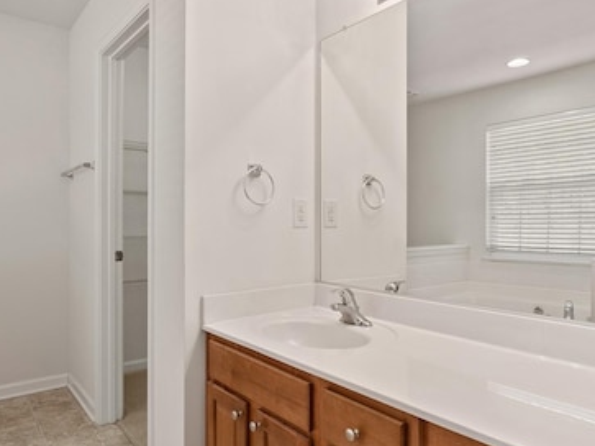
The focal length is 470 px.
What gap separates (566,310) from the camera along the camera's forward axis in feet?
4.26

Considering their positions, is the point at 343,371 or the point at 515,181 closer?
the point at 343,371

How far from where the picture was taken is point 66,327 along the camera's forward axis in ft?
11.0

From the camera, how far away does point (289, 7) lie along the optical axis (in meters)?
1.98

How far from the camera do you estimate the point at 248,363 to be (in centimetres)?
151

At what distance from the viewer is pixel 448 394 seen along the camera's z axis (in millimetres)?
1044

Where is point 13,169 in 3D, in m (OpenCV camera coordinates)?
(-1.90, -0.36, 3.12)

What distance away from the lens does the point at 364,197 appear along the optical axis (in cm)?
194

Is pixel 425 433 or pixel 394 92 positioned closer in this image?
pixel 425 433

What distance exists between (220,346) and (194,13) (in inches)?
48.0

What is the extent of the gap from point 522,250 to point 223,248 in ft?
3.39

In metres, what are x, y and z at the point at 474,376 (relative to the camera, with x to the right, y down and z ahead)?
(0.44, 0.38, 1.18)

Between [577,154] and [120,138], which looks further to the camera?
[120,138]

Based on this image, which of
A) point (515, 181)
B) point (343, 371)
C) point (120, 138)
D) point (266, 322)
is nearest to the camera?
point (343, 371)

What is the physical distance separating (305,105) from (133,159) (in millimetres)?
1985

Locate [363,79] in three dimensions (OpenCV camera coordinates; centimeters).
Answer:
(27, -59, 189)

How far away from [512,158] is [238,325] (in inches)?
42.6

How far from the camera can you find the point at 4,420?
109 inches

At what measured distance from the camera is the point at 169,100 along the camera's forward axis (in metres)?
1.83

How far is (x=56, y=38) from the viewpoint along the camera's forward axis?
325 cm

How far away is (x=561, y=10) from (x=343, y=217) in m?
1.06

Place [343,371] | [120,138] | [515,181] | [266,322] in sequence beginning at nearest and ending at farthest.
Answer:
[343,371] < [515,181] < [266,322] < [120,138]

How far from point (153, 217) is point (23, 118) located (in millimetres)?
1838
